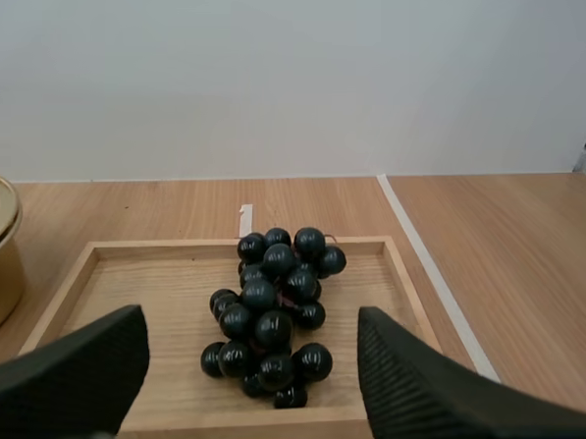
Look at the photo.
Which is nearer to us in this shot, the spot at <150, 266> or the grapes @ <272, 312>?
grapes @ <272, 312>
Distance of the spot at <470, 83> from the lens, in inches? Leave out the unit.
16.2
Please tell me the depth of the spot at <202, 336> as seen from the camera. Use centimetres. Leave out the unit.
25.9
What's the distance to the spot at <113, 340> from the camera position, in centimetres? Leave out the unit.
9.5
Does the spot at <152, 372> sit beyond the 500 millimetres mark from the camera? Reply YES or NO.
NO.
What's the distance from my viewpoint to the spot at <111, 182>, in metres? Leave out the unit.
0.449
